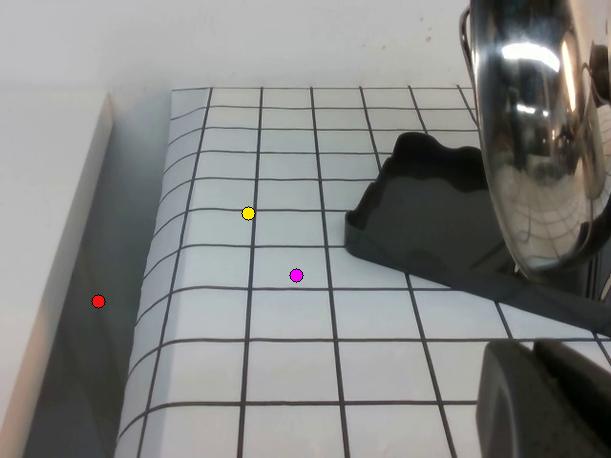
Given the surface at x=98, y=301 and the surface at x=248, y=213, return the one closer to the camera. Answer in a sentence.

The surface at x=248, y=213 is closest.

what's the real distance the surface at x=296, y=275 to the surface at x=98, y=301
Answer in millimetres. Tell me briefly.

Roughly 499 mm.

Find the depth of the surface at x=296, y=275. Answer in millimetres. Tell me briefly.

Approximately 378 mm.

